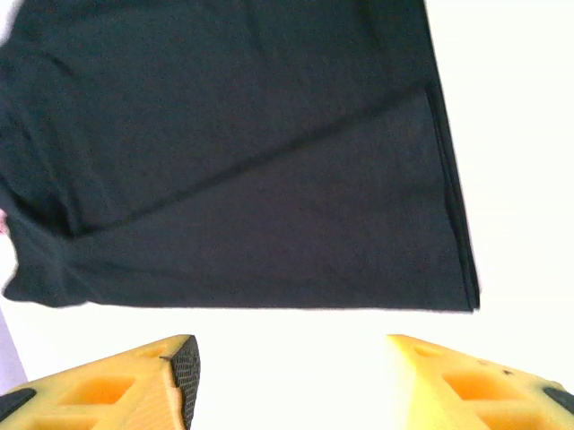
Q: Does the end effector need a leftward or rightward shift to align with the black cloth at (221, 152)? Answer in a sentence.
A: The black cloth at (221, 152) is positioned to the gripper's left.
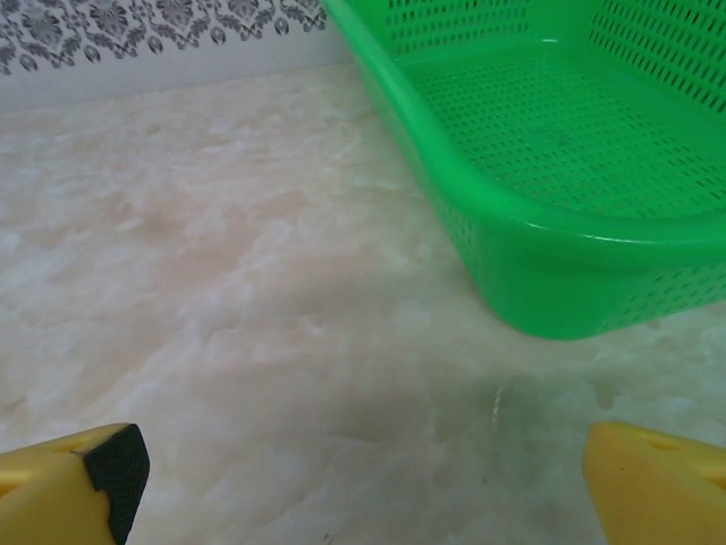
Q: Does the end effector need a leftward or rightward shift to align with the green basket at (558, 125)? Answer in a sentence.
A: The green basket at (558, 125) is positioned to the gripper's right.
